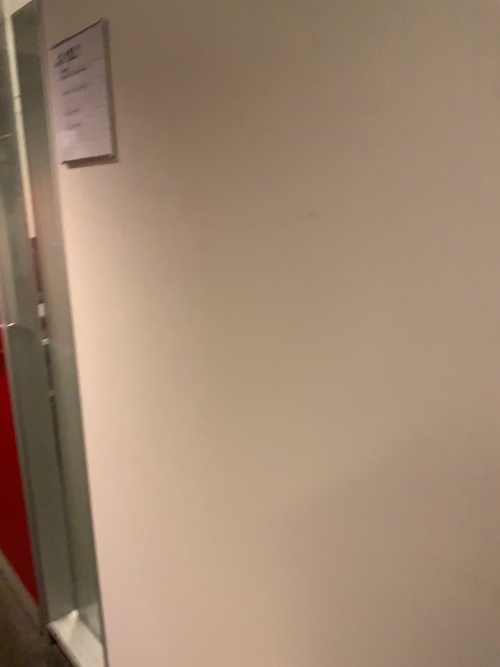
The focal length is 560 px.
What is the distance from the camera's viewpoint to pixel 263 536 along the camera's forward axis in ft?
2.63

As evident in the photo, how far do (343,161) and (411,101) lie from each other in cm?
9

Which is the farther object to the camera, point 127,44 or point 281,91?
point 127,44

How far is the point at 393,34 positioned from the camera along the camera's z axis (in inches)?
20.2

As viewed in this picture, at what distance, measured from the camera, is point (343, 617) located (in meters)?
0.70

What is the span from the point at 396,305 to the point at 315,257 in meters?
0.12

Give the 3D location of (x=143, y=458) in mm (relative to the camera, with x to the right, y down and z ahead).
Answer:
(-202, 253, 1065)

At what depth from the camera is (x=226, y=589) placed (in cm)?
91

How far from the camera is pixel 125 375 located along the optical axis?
1.06 m

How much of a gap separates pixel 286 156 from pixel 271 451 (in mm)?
382

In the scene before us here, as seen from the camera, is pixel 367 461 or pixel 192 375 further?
pixel 192 375

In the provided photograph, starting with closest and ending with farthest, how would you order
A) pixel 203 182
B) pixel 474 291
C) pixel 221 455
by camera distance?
pixel 474 291 < pixel 203 182 < pixel 221 455

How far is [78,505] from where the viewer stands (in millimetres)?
1713

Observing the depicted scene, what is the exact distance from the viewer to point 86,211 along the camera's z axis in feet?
3.55

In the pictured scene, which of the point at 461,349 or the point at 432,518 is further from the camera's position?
the point at 432,518

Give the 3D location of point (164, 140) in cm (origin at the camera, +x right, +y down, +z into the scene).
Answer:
(-13, -28, 83)

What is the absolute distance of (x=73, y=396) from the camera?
64.9 inches

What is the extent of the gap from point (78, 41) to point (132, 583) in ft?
3.57

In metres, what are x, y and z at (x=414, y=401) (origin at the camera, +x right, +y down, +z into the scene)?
(0.17, 0.08, 0.56)

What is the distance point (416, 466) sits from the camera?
0.57m

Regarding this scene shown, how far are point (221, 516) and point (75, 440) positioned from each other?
0.93 metres

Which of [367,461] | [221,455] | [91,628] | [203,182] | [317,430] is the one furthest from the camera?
[91,628]

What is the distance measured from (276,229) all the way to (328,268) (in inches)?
3.6
